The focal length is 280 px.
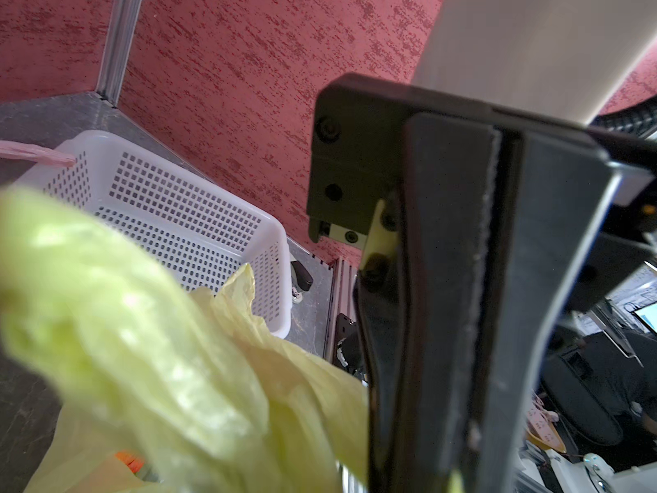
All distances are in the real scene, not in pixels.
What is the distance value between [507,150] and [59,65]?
791 mm

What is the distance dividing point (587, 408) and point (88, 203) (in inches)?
65.12

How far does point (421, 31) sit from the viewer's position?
56.4 centimetres

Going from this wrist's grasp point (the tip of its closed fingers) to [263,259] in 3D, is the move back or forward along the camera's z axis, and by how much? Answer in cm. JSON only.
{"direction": "forward", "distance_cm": 43.9}

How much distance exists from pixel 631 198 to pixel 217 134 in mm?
763

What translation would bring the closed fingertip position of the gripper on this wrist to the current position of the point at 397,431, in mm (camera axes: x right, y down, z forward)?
(16, -23, -51)

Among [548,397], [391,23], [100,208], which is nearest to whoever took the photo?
[100,208]

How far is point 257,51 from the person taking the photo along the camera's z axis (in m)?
0.600

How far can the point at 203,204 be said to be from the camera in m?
0.499

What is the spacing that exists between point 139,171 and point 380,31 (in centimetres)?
52.6

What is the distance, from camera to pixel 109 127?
22.02 inches

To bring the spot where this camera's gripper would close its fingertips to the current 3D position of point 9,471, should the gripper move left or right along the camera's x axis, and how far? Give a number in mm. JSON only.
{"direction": "left", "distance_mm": 280}

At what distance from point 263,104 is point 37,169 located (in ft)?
1.515

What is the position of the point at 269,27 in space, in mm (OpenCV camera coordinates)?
(-127, -435, 577)

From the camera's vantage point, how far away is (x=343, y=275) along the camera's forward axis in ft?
2.595

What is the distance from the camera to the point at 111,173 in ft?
1.400

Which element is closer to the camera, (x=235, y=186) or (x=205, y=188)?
(x=205, y=188)

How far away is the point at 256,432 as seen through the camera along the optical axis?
71mm

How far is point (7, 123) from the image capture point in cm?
42.1

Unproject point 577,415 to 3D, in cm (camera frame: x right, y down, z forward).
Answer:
(93.5, 59.5, 110.5)

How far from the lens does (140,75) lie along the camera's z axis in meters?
0.641

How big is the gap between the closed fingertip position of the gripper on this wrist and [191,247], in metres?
0.483

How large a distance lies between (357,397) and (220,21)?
0.737 m

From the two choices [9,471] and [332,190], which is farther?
[9,471]

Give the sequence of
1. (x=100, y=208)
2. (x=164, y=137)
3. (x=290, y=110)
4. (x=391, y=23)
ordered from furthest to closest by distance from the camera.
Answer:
(x=164, y=137), (x=290, y=110), (x=391, y=23), (x=100, y=208)

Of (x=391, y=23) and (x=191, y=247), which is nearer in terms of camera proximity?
(x=191, y=247)

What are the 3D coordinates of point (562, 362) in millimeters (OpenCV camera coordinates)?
(1007, 468, 1263)
